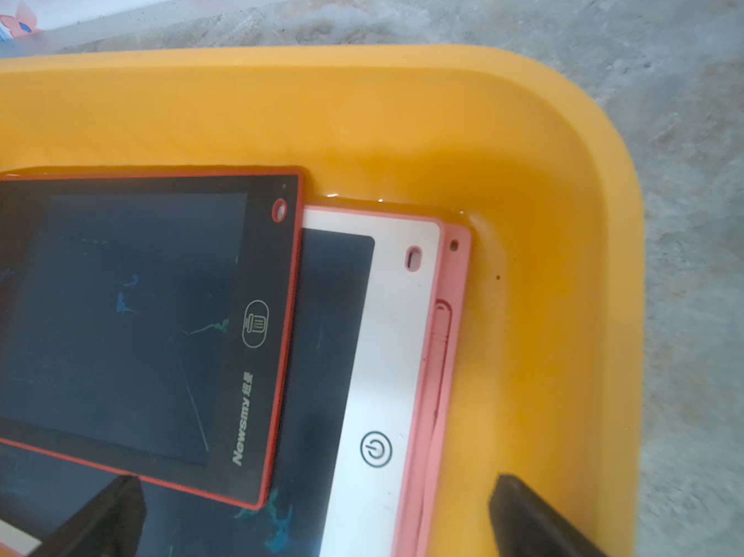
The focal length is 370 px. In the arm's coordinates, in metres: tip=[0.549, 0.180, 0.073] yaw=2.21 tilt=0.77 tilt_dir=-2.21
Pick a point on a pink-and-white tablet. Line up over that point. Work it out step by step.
Pink-and-white tablet: pixel (387, 354)
Spot straight below the gripper: (363, 462)
Error right in the picture ≈ 0.011 m
Error up in the picture ≈ 0.038 m
Picture right, in the arm's axes = (cos(yaw), sin(yaw)) = (cos(2.21), sin(2.21)) = (-0.597, 0.803)
Picture up, in the arm's axes = (-sin(yaw), cos(yaw)) = (-0.803, -0.597)
Move = error right * picture right + error up * picture up = 0.011 * (-0.597, 0.803) + 0.038 * (-0.803, -0.597) = (-0.037, -0.014) m
Target = tip + move = (0.549, 0.180) + (-0.037, -0.014) = (0.512, 0.166) m
Distance to move = sqrt((-0.037)^2 + (-0.014)^2) = 0.040 m
Lined up already (within 0.02 m)? 0.040 >= 0.02, so no
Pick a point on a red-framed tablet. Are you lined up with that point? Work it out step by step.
Red-framed tablet: pixel (111, 320)
Spot straight below the gripper: (363, 462)
Error right in the picture ≈ -0.122 m
Error up in the picture ≈ 0.055 m
Picture right, in the arm's axes = (cos(yaw), sin(yaw)) = (cos(2.21), sin(2.21)) = (-0.597, 0.803)
Picture up, in the arm's axes = (-sin(yaw), cos(yaw)) = (-0.803, -0.597)
Move = error right * picture right + error up * picture up = -0.122 * (-0.597, 0.803) + 0.055 * (-0.803, -0.597) = (0.029, -0.131) m
Target = tip + move = (0.549, 0.180) + (0.029, -0.131) = (0.578, 0.049) m
Distance to move = sqrt(0.029^2 + (-0.131)^2) = 0.134 m
Lined up (within 0.02 m)? 0.134 >= 0.02, so no
